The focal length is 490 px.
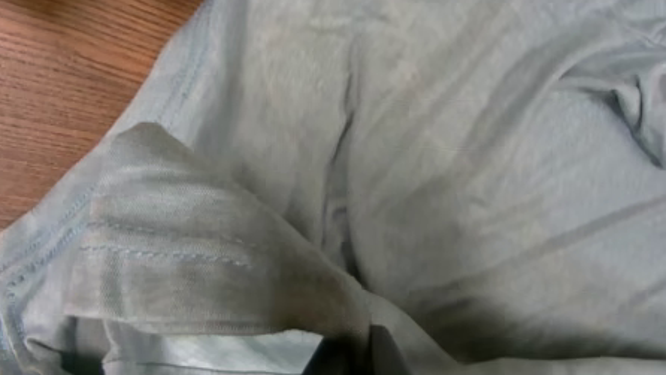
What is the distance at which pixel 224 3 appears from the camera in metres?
0.22

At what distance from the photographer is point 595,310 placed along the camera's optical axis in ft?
1.05

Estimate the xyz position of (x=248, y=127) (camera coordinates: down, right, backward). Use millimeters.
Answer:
(-28, -39, -229)

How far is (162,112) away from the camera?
216 mm

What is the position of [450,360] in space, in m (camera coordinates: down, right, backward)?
(0.100, 0.068, -0.279)

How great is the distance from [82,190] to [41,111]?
0.04m

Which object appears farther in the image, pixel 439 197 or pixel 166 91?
pixel 439 197

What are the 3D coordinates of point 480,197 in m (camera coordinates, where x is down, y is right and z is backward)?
(0.006, 0.085, -0.276)

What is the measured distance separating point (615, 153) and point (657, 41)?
0.07m

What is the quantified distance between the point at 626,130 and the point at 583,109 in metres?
0.04

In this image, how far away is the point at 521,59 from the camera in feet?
0.89

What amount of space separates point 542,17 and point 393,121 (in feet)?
0.36

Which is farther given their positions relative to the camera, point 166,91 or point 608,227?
point 608,227

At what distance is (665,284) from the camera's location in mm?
340

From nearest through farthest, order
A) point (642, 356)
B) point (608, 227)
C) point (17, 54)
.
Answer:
point (17, 54), point (608, 227), point (642, 356)

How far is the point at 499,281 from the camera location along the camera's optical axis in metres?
0.29

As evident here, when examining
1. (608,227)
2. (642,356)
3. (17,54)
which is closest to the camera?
(17,54)

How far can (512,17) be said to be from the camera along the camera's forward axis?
0.26 m

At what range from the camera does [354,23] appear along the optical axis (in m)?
0.24

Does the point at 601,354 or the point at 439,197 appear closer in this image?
the point at 439,197

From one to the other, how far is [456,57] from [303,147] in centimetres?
9.7

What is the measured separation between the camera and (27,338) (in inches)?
8.22

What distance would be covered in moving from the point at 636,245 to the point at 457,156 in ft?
0.54
